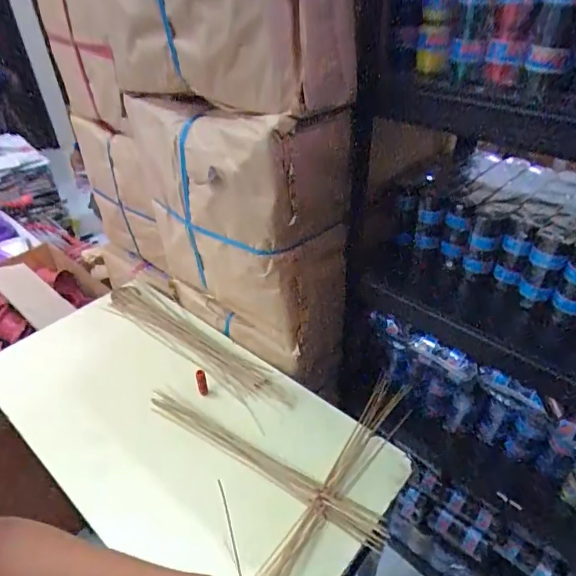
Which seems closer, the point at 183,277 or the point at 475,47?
the point at 475,47

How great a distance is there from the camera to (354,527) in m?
0.640

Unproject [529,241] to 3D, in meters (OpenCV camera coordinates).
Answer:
(0.384, -0.074, 0.706)

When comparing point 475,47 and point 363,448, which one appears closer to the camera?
point 475,47

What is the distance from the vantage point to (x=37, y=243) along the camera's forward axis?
1.707 meters

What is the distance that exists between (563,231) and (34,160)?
247.1cm

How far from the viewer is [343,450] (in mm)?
731

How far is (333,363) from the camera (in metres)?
0.966

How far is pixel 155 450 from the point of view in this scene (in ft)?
2.493

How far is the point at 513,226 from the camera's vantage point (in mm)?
718

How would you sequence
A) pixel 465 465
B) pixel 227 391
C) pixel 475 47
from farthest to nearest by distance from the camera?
pixel 465 465 → pixel 227 391 → pixel 475 47

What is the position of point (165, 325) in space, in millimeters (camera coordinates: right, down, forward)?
(-278, 86, 1007)

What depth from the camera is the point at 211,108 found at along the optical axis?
70.4 cm

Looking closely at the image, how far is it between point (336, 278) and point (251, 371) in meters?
0.248

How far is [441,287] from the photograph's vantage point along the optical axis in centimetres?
85.8

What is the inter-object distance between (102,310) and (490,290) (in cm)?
84.6

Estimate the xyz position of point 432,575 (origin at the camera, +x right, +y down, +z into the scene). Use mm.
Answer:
(387, 772, 1192)

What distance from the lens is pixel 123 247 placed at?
126.2 centimetres

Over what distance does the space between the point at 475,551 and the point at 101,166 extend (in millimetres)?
1272

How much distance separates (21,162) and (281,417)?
2.267 metres

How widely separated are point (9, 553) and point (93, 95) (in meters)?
0.988

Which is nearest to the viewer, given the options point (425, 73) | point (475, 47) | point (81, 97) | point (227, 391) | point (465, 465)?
point (475, 47)

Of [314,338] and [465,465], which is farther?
[465,465]
